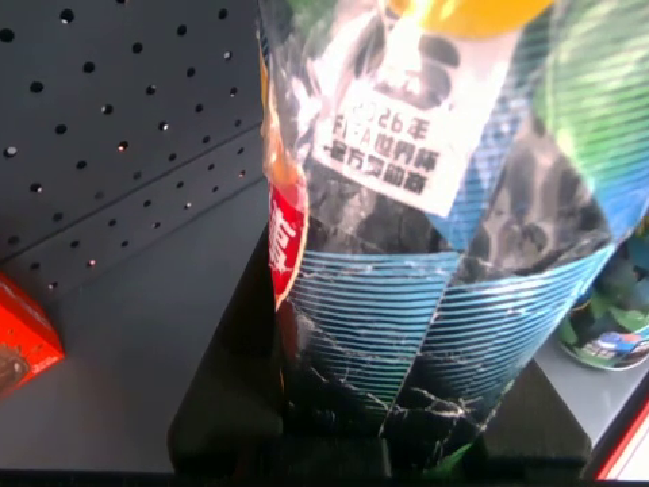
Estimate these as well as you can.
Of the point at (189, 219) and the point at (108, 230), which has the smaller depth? The point at (108, 230)
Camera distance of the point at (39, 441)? 9.3 inches
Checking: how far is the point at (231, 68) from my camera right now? 10.1 inches
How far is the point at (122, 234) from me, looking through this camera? 11.2 inches
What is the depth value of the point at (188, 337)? 10.9 inches
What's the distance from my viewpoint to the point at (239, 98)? 10.9 inches
